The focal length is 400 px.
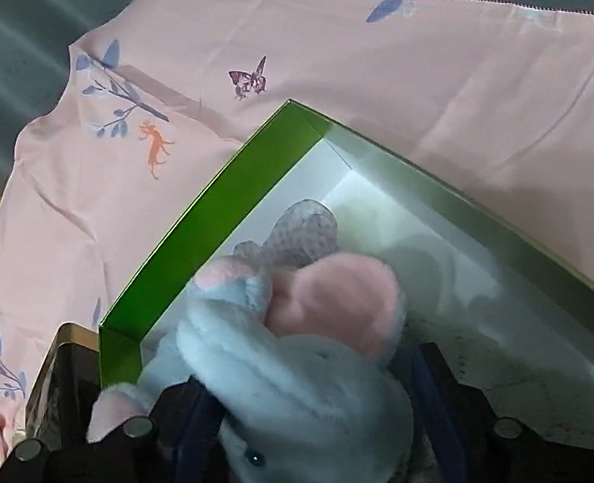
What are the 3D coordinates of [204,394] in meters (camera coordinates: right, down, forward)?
(-0.025, 0.039, 0.095)

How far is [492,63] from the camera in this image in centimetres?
23.9

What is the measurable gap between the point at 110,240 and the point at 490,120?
497 millimetres

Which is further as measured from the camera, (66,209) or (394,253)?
(66,209)

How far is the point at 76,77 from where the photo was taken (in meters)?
0.521

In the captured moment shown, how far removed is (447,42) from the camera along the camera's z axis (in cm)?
28.0

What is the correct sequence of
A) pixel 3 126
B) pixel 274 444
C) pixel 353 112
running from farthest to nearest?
1. pixel 3 126
2. pixel 353 112
3. pixel 274 444

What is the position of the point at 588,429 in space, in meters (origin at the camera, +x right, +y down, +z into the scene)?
(0.107, 0.069, 0.105)

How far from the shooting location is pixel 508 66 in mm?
227

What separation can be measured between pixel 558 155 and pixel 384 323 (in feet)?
0.462

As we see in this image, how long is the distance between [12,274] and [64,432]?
528 mm

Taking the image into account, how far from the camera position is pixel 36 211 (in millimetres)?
550

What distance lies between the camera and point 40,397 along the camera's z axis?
241 mm

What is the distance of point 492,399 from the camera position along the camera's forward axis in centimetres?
13.8

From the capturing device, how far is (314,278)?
139mm

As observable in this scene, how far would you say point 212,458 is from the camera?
0.313 feet

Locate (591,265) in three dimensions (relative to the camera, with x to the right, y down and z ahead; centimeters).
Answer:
(13.0, 1.0, 14.0)

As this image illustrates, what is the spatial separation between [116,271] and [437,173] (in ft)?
1.332

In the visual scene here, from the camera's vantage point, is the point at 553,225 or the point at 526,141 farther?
the point at 526,141

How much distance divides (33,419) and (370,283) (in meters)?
0.287

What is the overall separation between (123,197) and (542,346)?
20.90 inches

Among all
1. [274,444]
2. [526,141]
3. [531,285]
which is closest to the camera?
[274,444]

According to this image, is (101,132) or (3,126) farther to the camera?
(3,126)
